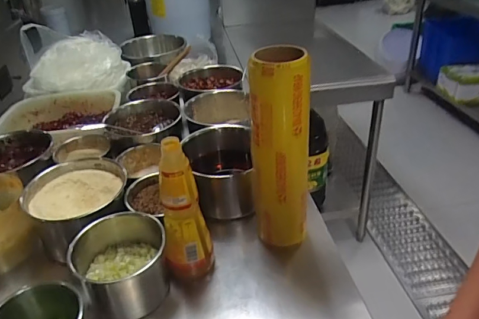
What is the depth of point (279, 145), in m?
0.655
